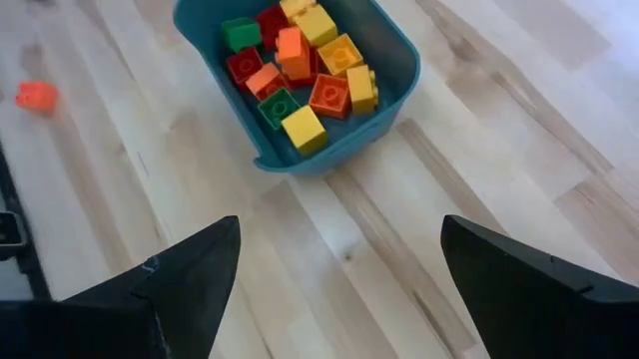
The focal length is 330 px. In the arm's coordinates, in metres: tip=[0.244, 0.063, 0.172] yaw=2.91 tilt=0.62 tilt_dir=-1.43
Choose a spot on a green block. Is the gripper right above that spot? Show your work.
Green block: pixel (281, 105)
Where the gripper would land: (381, 241)
Gap right in the image: about -0.089 m
Gap up in the image: about 0.127 m
Image right, in the arm's axes = (cos(yaw), sin(yaw)) = (cos(2.91), sin(2.91)) = (-0.973, 0.230)
Image up, in the arm's axes = (-sin(yaw), cos(yaw)) = (-0.230, -0.973)
Move = gap right * image right + gap up * image up = -0.089 * (-0.973, 0.230) + 0.127 * (-0.230, -0.973) = (0.057, -0.144) m
New position = tip + move = (0.244, 0.063) + (0.057, -0.144) = (0.301, -0.081) m
Distance to move = sqrt(0.057^2 + (-0.144)^2) = 0.155 m
Lined up (within 0.02 m)? 0.155 >= 0.02, so no
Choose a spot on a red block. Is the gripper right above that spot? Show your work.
Red block: pixel (329, 101)
Where the gripper would land: (381, 241)
Gap right in the image: about -0.041 m
Gap up in the image: about 0.126 m
Image right, in the arm's axes = (cos(yaw), sin(yaw)) = (cos(2.91), sin(2.91)) = (-0.973, 0.230)
Image up, in the arm's axes = (-sin(yaw), cos(yaw)) = (-0.230, -0.973)
Move = gap right * image right + gap up * image up = -0.041 * (-0.973, 0.230) + 0.126 * (-0.230, -0.973) = (0.011, -0.132) m
New position = tip + move = (0.244, 0.063) + (0.011, -0.132) = (0.255, -0.069) m
Distance to move = sqrt(0.011^2 + (-0.132)^2) = 0.132 m
Lined up (within 0.02 m)? 0.132 >= 0.02, so no
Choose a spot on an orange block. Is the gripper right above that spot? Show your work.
Orange block: pixel (294, 50)
Where the gripper would land: (381, 241)
Gap right in the image: about -0.066 m
Gap up in the image: about 0.160 m
Image right, in the arm's axes = (cos(yaw), sin(yaw)) = (cos(2.91), sin(2.91)) = (-0.973, 0.230)
Image up, in the arm's axes = (-sin(yaw), cos(yaw)) = (-0.230, -0.973)
Move = gap right * image right + gap up * image up = -0.066 * (-0.973, 0.230) + 0.160 * (-0.230, -0.973) = (0.027, -0.171) m
New position = tip + move = (0.244, 0.063) + (0.027, -0.171) = (0.271, -0.108) m
Distance to move = sqrt(0.027^2 + (-0.171)^2) = 0.173 m
Lined up (within 0.02 m)? 0.173 >= 0.02, so no
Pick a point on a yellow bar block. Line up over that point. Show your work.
Yellow bar block: pixel (305, 130)
Where the gripper would land: (381, 241)
Gap right in the image: about -0.062 m
Gap up in the image: about 0.095 m
Image right, in the arm's axes = (cos(yaw), sin(yaw)) = (cos(2.91), sin(2.91)) = (-0.973, 0.230)
Image up, in the arm's axes = (-sin(yaw), cos(yaw)) = (-0.230, -0.973)
Move = gap right * image right + gap up * image up = -0.062 * (-0.973, 0.230) + 0.095 * (-0.230, -0.973) = (0.038, -0.107) m
New position = tip + move = (0.244, 0.063) + (0.038, -0.107) = (0.282, -0.044) m
Distance to move = sqrt(0.038^2 + (-0.107)^2) = 0.114 m
Lined up before moving (within 0.02 m)? 0.114 >= 0.02, so no
